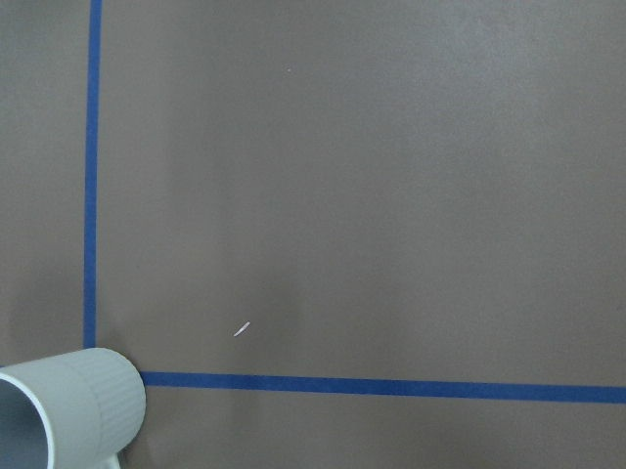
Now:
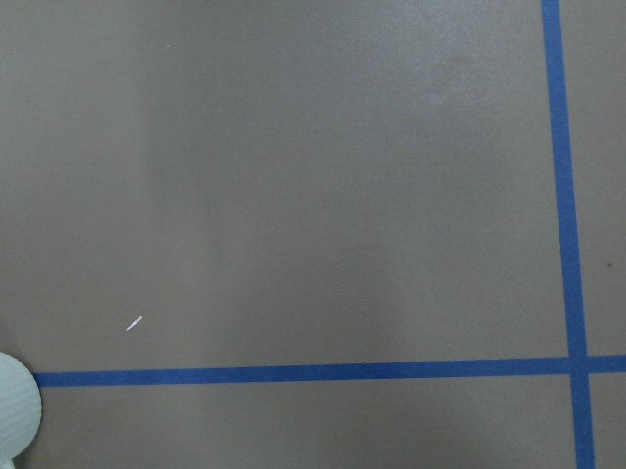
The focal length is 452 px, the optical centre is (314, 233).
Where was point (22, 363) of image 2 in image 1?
[130, 362]
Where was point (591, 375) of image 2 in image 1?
out of view
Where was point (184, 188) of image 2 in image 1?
[296, 203]
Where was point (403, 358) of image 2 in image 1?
[508, 379]
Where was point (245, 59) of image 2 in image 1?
[361, 84]
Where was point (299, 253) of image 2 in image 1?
[407, 271]
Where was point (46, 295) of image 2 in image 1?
[157, 298]
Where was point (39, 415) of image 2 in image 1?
[143, 413]
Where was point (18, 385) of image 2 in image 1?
[129, 382]
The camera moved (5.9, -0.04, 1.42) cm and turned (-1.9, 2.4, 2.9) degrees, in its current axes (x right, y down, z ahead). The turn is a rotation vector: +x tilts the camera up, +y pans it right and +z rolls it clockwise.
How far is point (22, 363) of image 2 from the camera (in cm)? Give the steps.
Same point in image 1: (130, 362)
Lens distortion: small
Without the rotation = (130, 362) rotated by (1.9, -2.4, -2.9) degrees = (116, 358)
Shift in x = 116 - 22 = 94 px
Pixels from centre = 116 - 314 = -198 px
Depth = (focal length × move right - pixels from centre × move ahead) / shift = (452 × 5.9 - (-198) × 1.42) / 94 = (2666.8 - (-281.16)) / 94 = 2947.96 / 94 = 31.4 cm
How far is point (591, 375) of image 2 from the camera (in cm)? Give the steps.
Same point in image 1: out of view, so can't triangulate
Depth by eye ≈ 26.1 cm
